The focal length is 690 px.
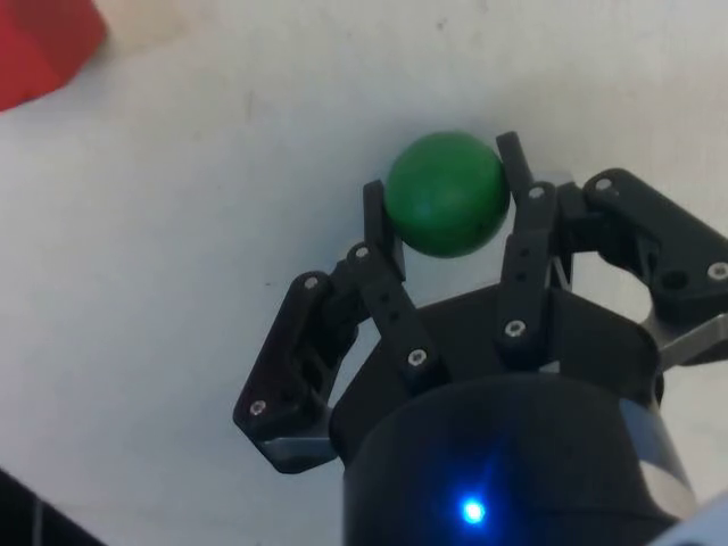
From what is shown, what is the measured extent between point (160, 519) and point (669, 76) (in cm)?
45.9

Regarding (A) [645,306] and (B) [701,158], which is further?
(A) [645,306]

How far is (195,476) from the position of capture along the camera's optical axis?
486 mm

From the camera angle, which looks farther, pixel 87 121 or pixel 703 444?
pixel 703 444

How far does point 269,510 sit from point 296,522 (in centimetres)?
2.7

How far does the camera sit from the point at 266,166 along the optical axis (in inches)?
11.91

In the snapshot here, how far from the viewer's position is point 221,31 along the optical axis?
261 millimetres

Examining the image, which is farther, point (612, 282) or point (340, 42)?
point (612, 282)

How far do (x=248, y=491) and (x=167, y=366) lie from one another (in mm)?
143

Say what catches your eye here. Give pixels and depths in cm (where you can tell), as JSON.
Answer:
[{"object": "red cube", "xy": [41, 46], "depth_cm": 21.8}, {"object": "ball", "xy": [446, 192]}]

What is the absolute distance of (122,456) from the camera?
0.471 m

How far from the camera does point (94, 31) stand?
0.251 metres

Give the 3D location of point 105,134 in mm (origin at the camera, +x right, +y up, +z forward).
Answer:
(-110, 64, 294)

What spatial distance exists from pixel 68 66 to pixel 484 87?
15.1 centimetres

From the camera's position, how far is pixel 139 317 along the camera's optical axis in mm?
374

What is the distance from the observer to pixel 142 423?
44.3 centimetres

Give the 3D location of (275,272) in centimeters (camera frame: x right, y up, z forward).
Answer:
(-4.5, 0.7, 34.7)

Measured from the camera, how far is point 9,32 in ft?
0.689
